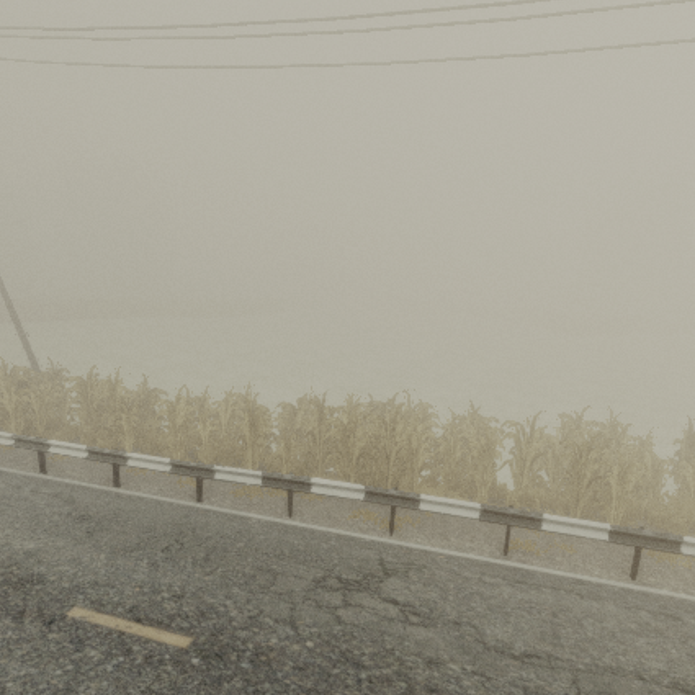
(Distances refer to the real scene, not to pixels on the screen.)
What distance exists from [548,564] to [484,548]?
107cm

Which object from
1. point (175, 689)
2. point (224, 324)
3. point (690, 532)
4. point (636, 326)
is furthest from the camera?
point (636, 326)

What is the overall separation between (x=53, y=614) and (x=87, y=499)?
384 centimetres

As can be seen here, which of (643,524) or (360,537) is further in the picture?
(643,524)

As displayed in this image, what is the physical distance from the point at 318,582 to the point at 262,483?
2.74 m

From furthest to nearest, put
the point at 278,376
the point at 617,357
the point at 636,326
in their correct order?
the point at 636,326 > the point at 617,357 > the point at 278,376

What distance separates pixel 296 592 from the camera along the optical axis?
7026 mm

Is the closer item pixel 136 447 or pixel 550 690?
pixel 550 690

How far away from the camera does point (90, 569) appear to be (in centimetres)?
732

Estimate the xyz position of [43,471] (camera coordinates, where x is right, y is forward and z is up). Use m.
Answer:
(-6.87, 11.39, -2.84)

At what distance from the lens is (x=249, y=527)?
9050mm

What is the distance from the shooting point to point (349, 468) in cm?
1045

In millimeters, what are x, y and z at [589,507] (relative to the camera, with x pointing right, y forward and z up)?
(4752, 10123, -3191)

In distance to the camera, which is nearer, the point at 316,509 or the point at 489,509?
the point at 489,509

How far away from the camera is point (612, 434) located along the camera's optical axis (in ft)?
44.8

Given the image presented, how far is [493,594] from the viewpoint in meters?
7.31

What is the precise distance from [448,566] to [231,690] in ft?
13.3

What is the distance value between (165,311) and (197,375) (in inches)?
1211

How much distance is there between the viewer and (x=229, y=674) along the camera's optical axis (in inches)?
213

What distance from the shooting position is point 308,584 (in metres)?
7.26
